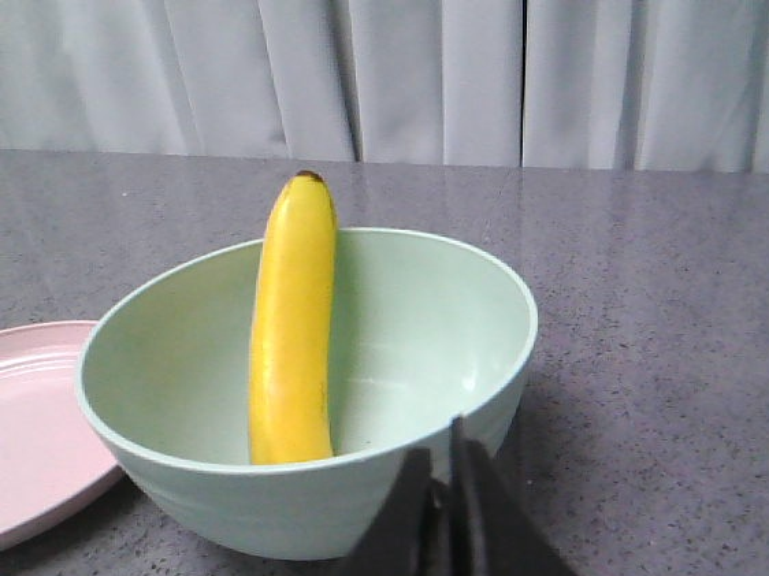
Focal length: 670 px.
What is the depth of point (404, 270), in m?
0.385
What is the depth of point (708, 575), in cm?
29.1
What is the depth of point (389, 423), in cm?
37.4
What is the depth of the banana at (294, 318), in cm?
34.4
